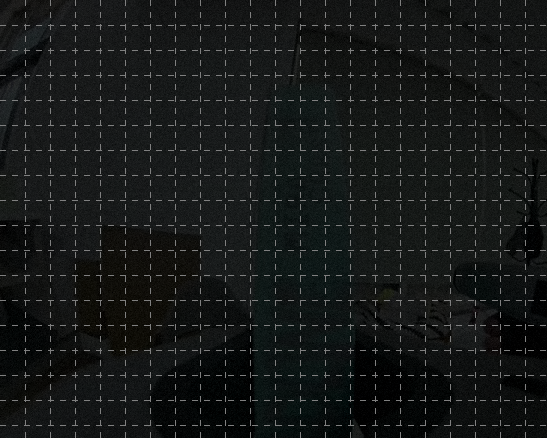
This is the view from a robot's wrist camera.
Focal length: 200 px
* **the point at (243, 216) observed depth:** 107.3 cm
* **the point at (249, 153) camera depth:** 106.4 cm
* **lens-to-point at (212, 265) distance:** 108.5 cm
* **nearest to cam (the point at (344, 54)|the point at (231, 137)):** the point at (231, 137)
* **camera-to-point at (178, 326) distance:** 90.7 cm
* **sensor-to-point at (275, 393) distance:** 6.1 cm
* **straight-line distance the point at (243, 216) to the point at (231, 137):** 43.6 cm
